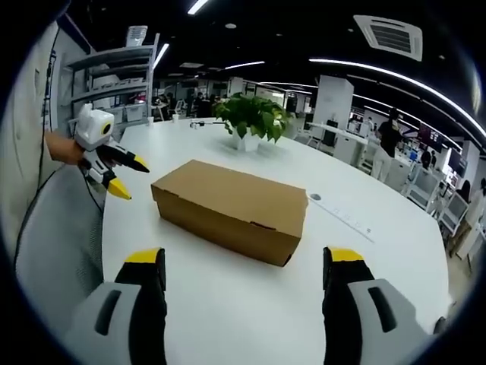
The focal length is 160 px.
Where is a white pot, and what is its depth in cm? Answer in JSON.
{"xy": [247, 142], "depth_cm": 77.6}
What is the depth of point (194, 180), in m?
0.320
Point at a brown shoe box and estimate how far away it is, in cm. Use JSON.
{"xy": [231, 209], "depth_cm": 25.5}
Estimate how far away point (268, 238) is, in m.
0.232
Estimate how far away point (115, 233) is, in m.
0.257
